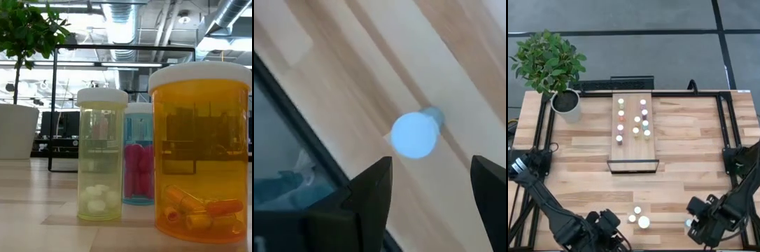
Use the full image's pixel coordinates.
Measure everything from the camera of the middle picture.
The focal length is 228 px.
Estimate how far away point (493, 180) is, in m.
0.081
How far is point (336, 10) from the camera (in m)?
0.184
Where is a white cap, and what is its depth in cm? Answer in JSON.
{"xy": [414, 134], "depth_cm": 12.4}
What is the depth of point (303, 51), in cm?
19.9
